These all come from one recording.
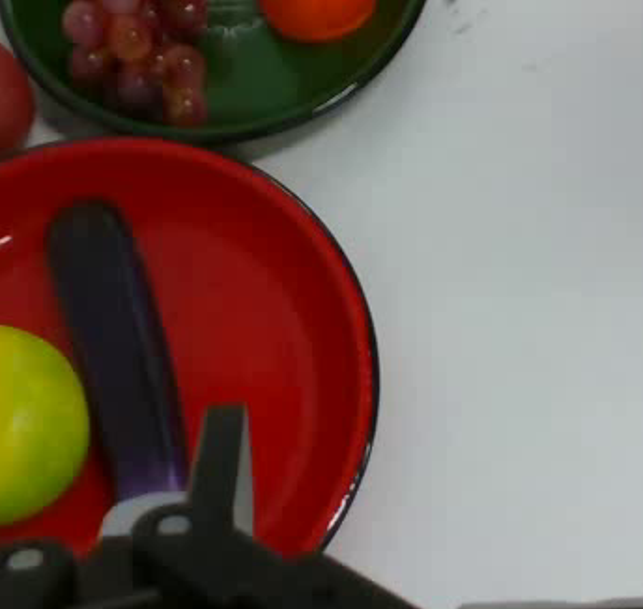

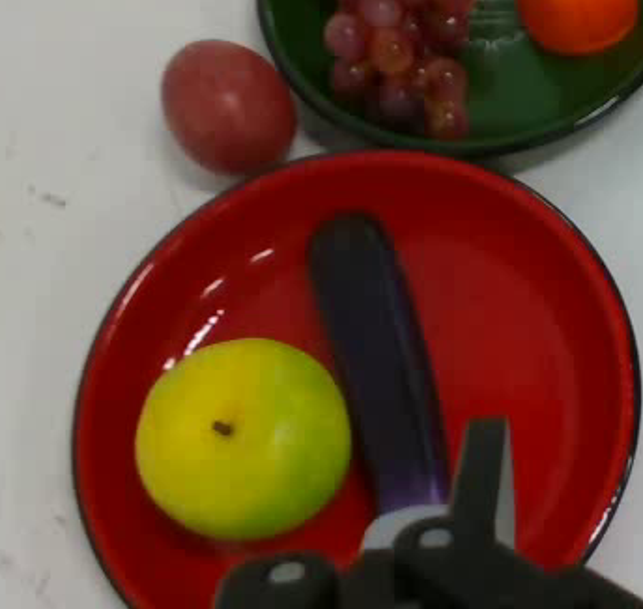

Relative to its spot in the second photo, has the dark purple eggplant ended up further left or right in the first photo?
left
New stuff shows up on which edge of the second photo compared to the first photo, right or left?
left
